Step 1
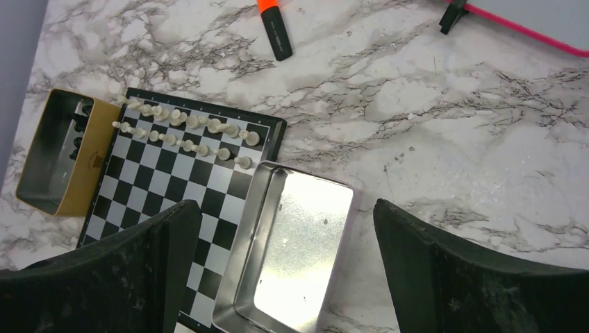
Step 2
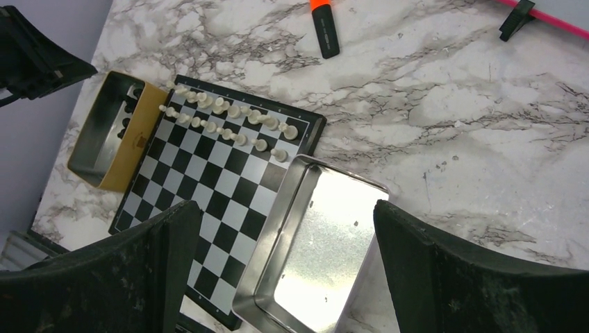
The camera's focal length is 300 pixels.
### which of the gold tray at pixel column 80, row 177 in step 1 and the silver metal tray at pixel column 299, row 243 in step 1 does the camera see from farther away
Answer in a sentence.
Checking the gold tray at pixel column 80, row 177 in step 1 against the silver metal tray at pixel column 299, row 243 in step 1, the farther from the camera turns out to be the gold tray.

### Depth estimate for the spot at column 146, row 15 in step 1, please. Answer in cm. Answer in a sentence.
The estimated depth of the spot at column 146, row 15 in step 1 from the camera is 50.9 centimetres.

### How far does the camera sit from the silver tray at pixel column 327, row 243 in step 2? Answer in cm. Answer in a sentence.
The camera sees the silver tray at pixel column 327, row 243 in step 2 at a depth of 34.6 centimetres.

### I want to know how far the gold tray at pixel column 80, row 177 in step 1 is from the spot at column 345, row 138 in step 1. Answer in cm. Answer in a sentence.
Going straight from the gold tray at pixel column 80, row 177 in step 1 to the spot at column 345, row 138 in step 1 covers 39.5 centimetres.

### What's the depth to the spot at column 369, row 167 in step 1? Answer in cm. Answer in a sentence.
The spot at column 369, row 167 in step 1 appears at a camera distance of 34.1 centimetres.

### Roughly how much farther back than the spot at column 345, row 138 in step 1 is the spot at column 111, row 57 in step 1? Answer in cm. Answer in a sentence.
Along the viewing axis, the spot at column 111, row 57 in step 1 lies beyond the spot at column 345, row 138 in step 1 by 16.7 centimetres.

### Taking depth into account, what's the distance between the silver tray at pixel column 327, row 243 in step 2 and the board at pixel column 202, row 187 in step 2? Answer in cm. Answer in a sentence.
Measured point to point, the silver tray at pixel column 327, row 243 in step 2 and the board at pixel column 202, row 187 in step 2 are 19.2 centimetres apart.

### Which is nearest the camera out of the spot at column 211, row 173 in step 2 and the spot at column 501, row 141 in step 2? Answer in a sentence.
The spot at column 211, row 173 in step 2 and the spot at column 501, row 141 in step 2 differ in depth, and the closer of them is the spot at column 501, row 141 in step 2.

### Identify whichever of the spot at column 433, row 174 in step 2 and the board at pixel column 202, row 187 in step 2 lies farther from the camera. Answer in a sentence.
Of the spot at column 433, row 174 in step 2 and the board at pixel column 202, row 187 in step 2, the one with the larger depth is the board at pixel column 202, row 187 in step 2.

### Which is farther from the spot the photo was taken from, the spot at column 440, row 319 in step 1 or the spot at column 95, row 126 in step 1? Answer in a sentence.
Between the spot at column 440, row 319 in step 1 and the spot at column 95, row 126 in step 1, the greater distance from the camera belongs to the spot at column 95, row 126 in step 1.

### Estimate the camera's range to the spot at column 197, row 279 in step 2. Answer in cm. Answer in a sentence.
The spot at column 197, row 279 in step 2 lies at roughly 39.2 centimetres from the camera.

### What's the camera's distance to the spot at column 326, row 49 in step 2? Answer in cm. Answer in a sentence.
The spot at column 326, row 49 in step 2 has a depth from the camera of 39.4 centimetres.

